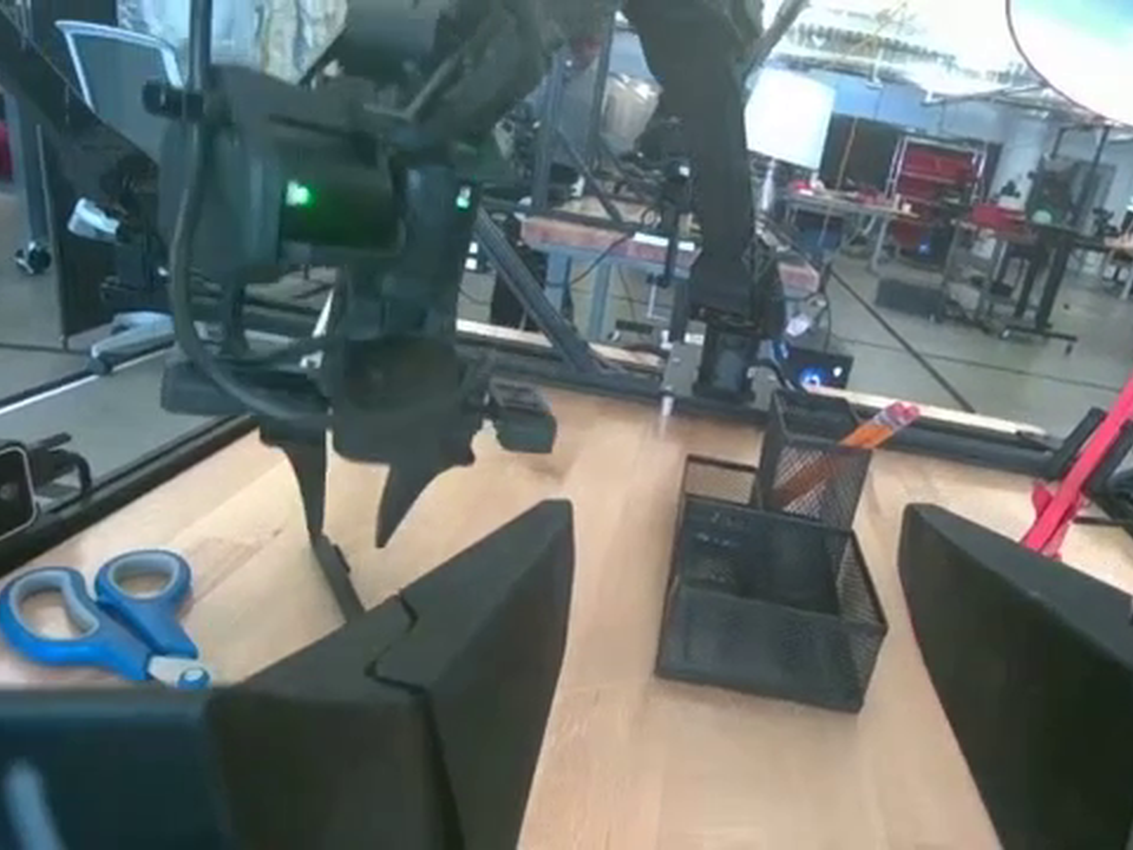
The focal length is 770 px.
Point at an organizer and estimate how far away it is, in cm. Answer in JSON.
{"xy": [773, 624], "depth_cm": 38.2}
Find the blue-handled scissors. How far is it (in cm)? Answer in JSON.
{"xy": [133, 641], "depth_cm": 34.5}
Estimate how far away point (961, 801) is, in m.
0.349
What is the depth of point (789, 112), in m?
2.260
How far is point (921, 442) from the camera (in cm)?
77.2
